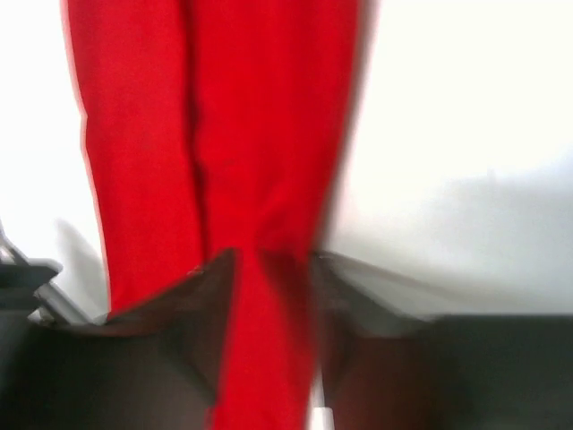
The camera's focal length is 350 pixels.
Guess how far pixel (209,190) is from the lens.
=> 18.1 centimetres
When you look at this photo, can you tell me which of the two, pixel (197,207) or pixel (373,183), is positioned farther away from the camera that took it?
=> pixel (197,207)
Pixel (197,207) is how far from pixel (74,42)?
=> 14.4 centimetres
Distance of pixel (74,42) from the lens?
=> 22.6 centimetres
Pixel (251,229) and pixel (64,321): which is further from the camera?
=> pixel (64,321)
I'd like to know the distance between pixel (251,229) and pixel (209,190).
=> 3.4 centimetres
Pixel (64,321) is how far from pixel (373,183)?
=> 54.0 centimetres
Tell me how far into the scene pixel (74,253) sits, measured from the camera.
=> 38.0 centimetres
